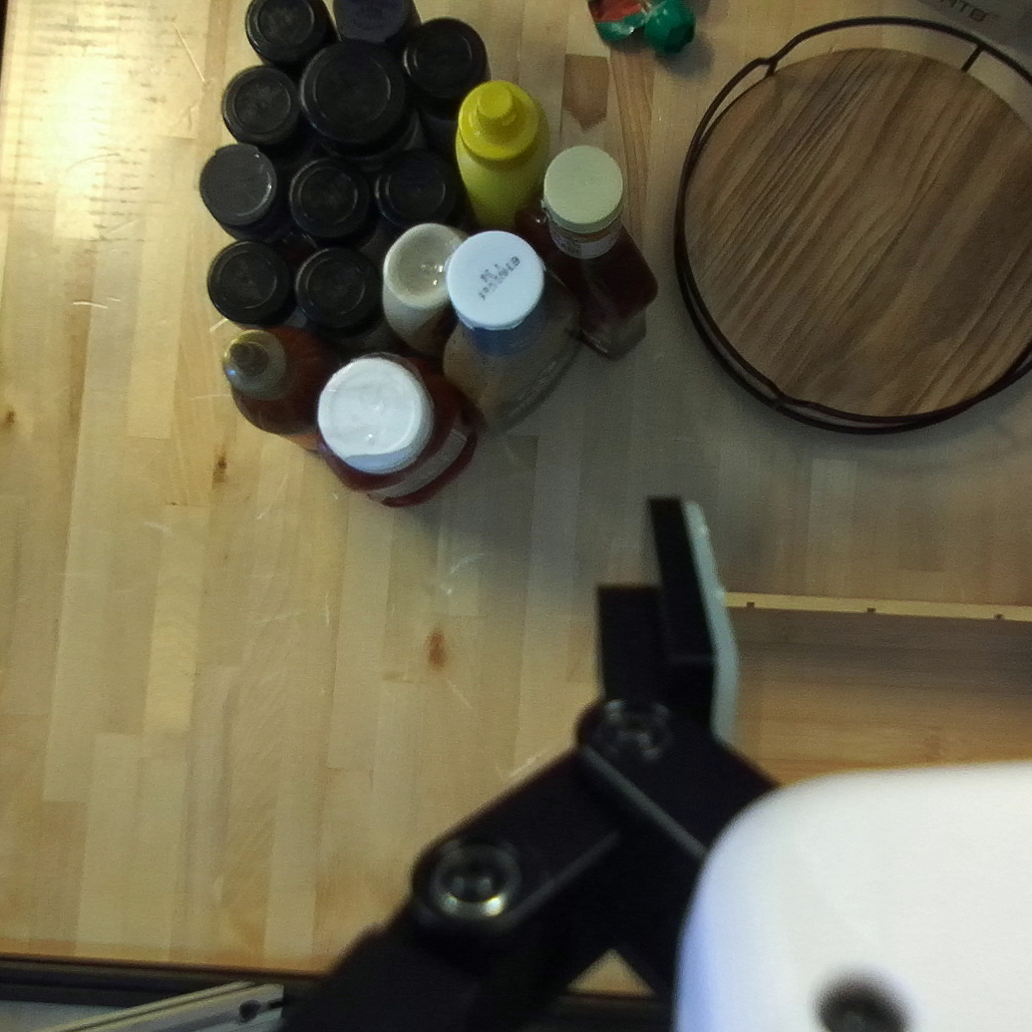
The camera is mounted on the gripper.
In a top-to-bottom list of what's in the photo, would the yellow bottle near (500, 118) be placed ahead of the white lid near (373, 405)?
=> yes
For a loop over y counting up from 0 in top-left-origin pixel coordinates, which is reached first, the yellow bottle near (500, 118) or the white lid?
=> the yellow bottle
